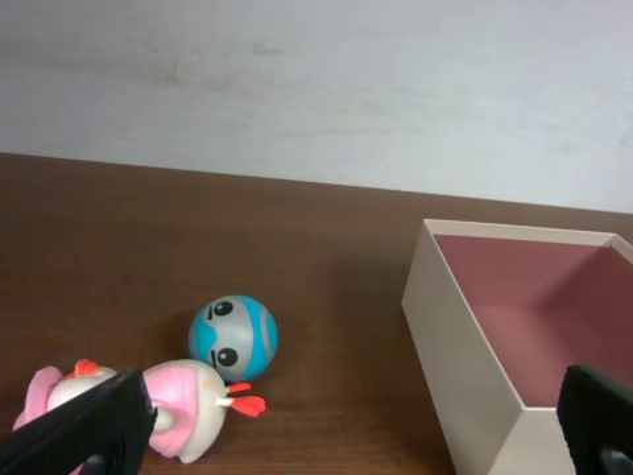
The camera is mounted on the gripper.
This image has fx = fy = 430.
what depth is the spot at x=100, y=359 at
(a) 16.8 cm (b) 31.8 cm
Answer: (b) 31.8 cm
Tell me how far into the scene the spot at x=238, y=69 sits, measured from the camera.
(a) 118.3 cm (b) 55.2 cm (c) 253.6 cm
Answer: (b) 55.2 cm
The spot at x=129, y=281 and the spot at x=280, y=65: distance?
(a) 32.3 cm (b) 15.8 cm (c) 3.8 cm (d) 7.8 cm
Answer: (a) 32.3 cm
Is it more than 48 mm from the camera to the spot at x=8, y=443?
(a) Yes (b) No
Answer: (a) Yes
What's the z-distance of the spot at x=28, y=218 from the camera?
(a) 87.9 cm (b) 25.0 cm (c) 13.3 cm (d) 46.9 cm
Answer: (d) 46.9 cm
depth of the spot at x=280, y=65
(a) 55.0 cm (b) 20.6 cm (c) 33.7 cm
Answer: (a) 55.0 cm
